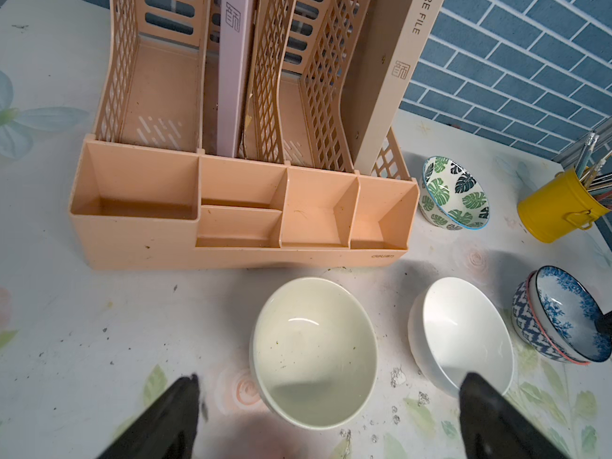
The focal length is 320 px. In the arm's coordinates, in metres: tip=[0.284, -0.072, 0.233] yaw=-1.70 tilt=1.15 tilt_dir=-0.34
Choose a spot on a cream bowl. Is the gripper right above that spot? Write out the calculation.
Cream bowl: pixel (313, 353)
Where the gripper would land: (218, 418)
Error right in the image ≈ 0.081 m
Error up in the image ≈ 0.052 m
Image right, in the arm's axes = (cos(yaw), sin(yaw)) = (cos(-1.70), sin(-1.70)) = (-0.129, -0.992)
Image up, in the arm's axes = (-sin(yaw), cos(yaw)) = (0.992, -0.129)
Move = error right × image right + error up × image up = 0.081 × (-0.129, -0.992) + 0.052 × (0.992, -0.129) = (0.041, -0.087) m
Goal = tip + move = (0.284, -0.072) + (0.041, -0.087) = (0.325, -0.159) m
Length of the move = √(0.041² + (-0.087)²) = 0.096 m
Lined up (within 0.02 m)? 0.096 ≥ 0.02, so no
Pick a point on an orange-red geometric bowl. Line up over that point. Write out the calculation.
Orange-red geometric bowl: pixel (523, 318)
Where the gripper would land: (218, 418)
Error right in the image ≈ 0.365 m
Error up in the image ≈ 0.107 m
Image right, in the arm's axes = (cos(yaw), sin(yaw)) = (cos(-1.70), sin(-1.70)) = (-0.129, -0.992)
Image up, in the arm's axes = (-sin(yaw), cos(yaw)) = (0.992, -0.129)
Move = error right × image right + error up × image up = 0.365 × (-0.129, -0.992) + 0.107 × (0.992, -0.129) = (0.059, -0.376) m
Goal = tip + move = (0.284, -0.072) + (0.059, -0.376) = (0.343, -0.448) m
Length of the move = √(0.059² + (-0.376)²) = 0.381 m
Lined up before moving (within 0.02 m)? 0.381 ≥ 0.02, so no
